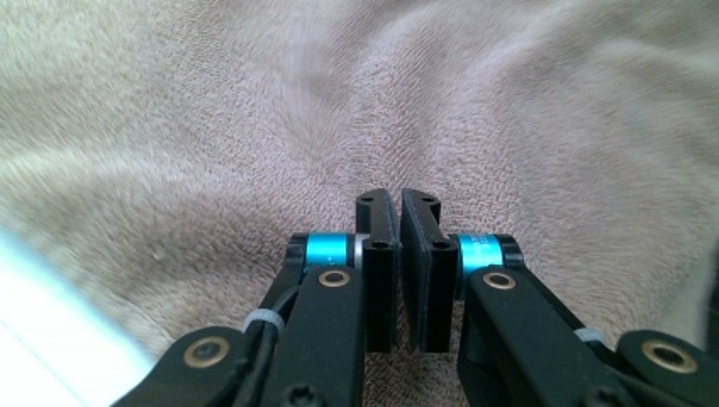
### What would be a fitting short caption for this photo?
Black robot gripper over soft beige fabric

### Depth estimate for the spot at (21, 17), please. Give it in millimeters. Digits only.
176

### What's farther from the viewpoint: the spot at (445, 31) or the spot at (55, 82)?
spot at (445, 31)

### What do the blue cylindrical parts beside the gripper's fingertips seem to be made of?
They seem to be made of shiny, coloured metal.

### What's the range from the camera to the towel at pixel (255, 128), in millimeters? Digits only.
150

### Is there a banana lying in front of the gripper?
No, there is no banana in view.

